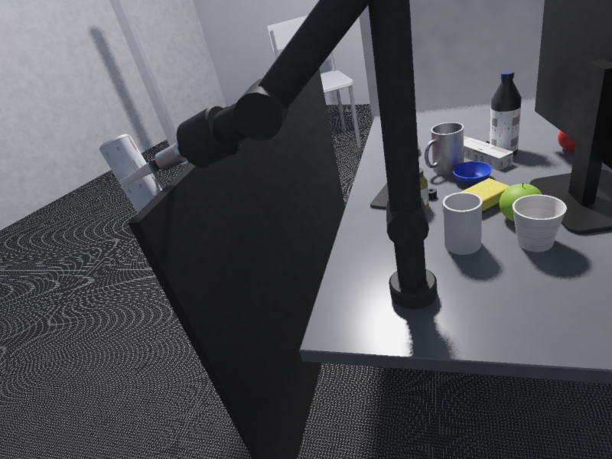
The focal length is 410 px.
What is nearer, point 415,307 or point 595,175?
point 415,307

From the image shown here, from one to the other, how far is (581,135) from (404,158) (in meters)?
0.463

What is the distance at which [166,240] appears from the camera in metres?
0.657

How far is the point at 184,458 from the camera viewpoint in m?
1.247

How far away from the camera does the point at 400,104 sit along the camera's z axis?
53.7 cm

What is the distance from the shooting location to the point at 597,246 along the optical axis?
0.749m

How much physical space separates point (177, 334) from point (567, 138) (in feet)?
4.955

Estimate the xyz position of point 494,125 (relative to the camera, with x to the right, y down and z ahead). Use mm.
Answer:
(483, -267, 1059)

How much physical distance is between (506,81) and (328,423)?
105.9cm

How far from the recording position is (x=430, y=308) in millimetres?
711

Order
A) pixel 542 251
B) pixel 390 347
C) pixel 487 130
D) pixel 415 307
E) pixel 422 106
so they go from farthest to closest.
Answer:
pixel 422 106 > pixel 487 130 > pixel 542 251 > pixel 415 307 > pixel 390 347

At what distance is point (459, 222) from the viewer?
2.527 ft

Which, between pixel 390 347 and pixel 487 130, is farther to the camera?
pixel 487 130

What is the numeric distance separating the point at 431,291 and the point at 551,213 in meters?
0.291

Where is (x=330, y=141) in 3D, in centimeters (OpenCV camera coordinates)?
(9.9, -34.9, 164.5)

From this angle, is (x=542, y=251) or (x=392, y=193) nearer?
(x=392, y=193)

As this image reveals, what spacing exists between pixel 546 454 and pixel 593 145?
2.571 feet

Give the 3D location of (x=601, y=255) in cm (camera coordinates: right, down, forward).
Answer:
(52.2, 4.5, 73.0)

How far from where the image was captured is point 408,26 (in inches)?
19.45

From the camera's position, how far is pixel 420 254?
674mm

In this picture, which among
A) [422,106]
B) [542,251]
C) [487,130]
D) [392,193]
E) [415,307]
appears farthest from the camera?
[422,106]

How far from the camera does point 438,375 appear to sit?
4.258ft

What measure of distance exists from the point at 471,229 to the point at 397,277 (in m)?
0.173
